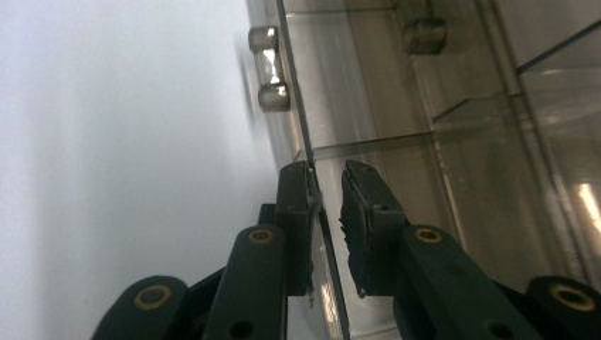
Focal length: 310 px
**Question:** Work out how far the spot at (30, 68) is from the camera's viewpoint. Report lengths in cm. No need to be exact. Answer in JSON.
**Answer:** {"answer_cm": 13}

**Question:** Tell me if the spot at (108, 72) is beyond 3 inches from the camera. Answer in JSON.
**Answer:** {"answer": true}

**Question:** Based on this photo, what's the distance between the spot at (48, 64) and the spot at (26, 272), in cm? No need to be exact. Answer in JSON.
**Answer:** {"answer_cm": 8}

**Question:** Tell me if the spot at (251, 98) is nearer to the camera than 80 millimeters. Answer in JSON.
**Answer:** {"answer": false}

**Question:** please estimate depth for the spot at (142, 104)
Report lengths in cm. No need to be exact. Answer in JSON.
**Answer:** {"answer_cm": 13}

